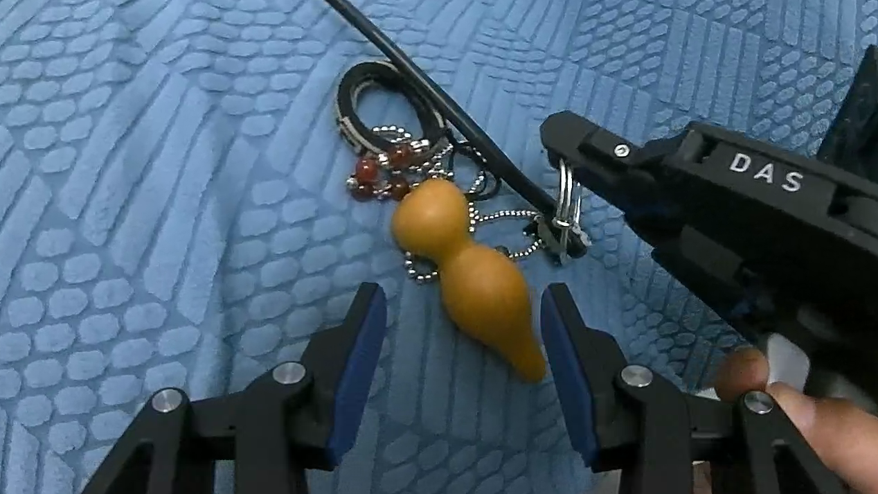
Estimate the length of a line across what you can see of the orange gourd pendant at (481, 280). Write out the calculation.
Physical size ≈ 2.7 cm
Edge pixels: (445, 308), (509, 260)
Size in the image = √((509 - 445)² + (308 - 260)²) = 80 px
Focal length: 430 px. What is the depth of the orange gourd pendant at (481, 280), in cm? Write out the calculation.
Depth = focal length · physical size / size in the image = 430 · 2.7 / 80 = 14.5 cm
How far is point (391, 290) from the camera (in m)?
0.14
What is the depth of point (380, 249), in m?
0.15
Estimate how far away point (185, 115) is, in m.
0.12
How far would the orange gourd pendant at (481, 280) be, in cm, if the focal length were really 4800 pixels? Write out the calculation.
Depth = focal length · physical size / size in the image = 4800 · 2.7 / 80 = 162.0 cm
